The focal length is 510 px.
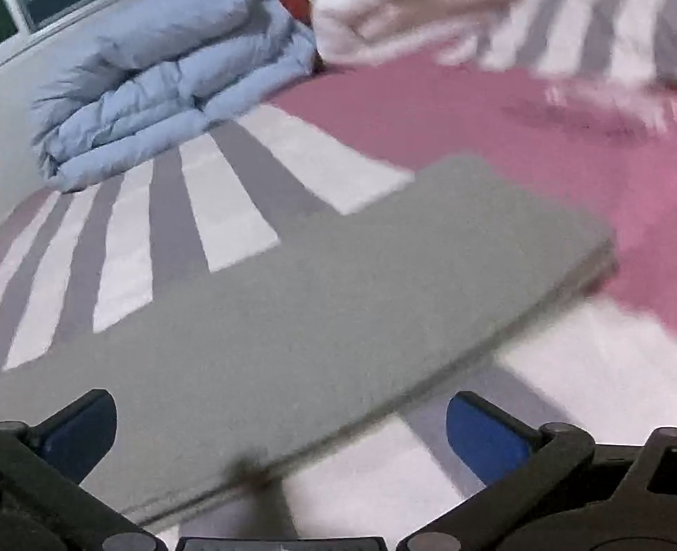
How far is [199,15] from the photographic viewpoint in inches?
30.82

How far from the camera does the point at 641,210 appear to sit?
27.1 cm

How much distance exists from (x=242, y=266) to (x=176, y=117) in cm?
60.1

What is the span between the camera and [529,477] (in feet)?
0.243

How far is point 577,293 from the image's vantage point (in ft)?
0.767

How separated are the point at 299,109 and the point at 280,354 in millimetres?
534

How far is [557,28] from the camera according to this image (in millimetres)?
541

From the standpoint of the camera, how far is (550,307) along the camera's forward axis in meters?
0.233

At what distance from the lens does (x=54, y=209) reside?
78.6 centimetres

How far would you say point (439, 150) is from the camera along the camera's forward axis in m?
0.436

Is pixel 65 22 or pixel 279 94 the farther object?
pixel 65 22

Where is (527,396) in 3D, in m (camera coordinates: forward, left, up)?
(0.195, -0.077, -0.049)

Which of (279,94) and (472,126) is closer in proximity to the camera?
(472,126)

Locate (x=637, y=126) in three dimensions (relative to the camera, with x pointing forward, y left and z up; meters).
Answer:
(0.360, -0.249, 0.119)

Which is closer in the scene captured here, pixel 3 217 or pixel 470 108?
pixel 470 108

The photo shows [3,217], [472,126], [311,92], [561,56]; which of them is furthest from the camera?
[3,217]

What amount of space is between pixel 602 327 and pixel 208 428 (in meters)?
0.191

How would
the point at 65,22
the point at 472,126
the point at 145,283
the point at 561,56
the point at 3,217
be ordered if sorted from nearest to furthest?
the point at 145,283 → the point at 472,126 → the point at 561,56 → the point at 3,217 → the point at 65,22

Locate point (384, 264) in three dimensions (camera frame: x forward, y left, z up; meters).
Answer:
(0.307, -0.027, 0.007)

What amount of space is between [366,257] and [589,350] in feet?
0.504

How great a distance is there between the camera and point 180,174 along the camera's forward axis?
628 millimetres

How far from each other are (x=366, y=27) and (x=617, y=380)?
0.822 metres

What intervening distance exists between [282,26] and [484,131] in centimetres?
57.6
